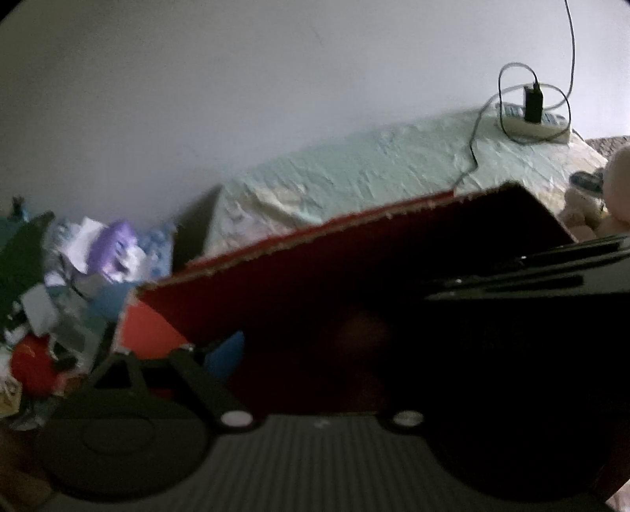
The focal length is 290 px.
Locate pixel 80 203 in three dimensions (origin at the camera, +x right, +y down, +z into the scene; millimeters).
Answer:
(-580, -140, 511)

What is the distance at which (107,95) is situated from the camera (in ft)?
1.25

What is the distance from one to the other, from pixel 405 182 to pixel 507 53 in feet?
1.50

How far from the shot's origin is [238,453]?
4.8cm

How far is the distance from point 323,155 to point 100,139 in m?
0.47

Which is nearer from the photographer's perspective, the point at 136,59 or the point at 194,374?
the point at 194,374

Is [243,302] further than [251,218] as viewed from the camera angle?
No

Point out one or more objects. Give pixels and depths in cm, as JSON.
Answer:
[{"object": "power strip", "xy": [529, 127], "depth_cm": 41.9}]

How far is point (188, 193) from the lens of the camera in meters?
0.57

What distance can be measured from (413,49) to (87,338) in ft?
2.49

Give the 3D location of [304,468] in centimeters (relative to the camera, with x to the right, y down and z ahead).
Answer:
(-0.4, 3.8, 4.5)

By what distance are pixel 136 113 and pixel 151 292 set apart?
45.7 centimetres

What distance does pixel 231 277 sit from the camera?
0.19 m

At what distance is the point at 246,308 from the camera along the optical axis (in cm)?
21.6

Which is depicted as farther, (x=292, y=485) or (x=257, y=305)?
(x=257, y=305)

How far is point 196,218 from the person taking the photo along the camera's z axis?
616mm

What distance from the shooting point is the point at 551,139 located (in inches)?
16.03

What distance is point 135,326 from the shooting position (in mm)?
174
